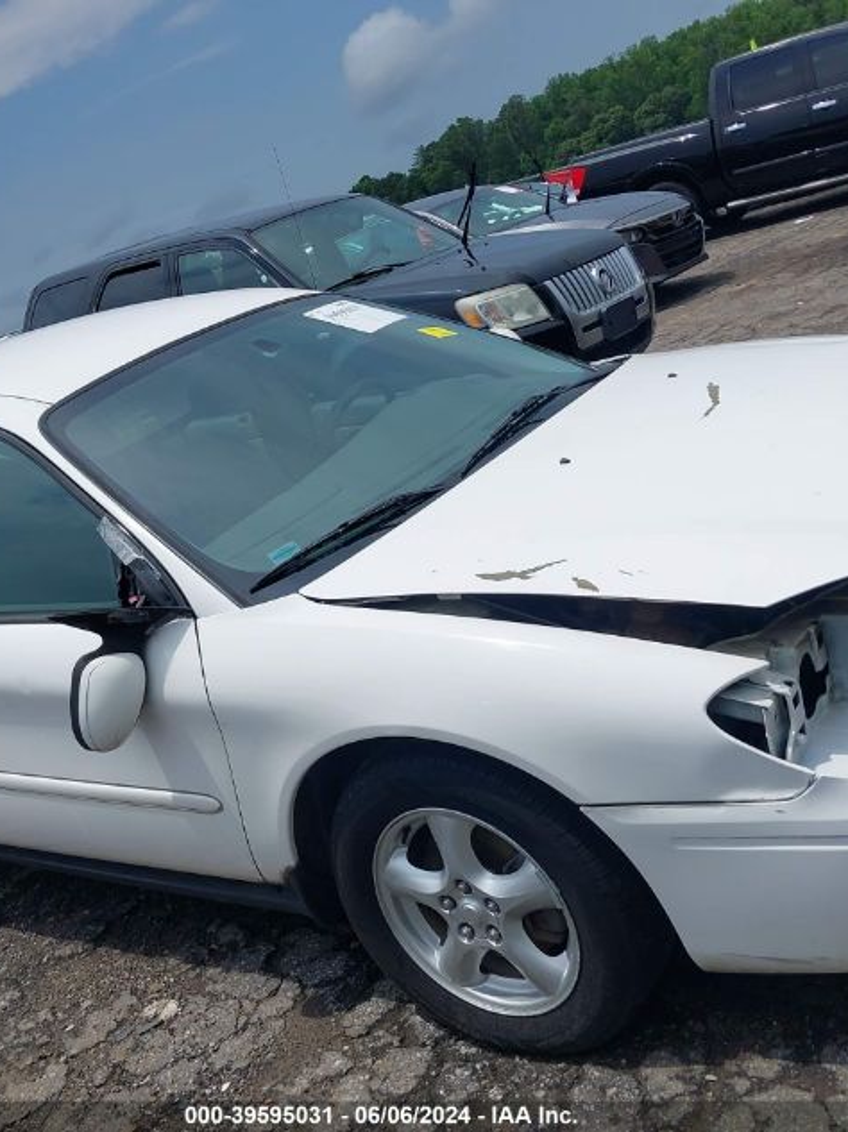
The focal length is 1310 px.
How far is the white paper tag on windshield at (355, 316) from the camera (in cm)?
398.8
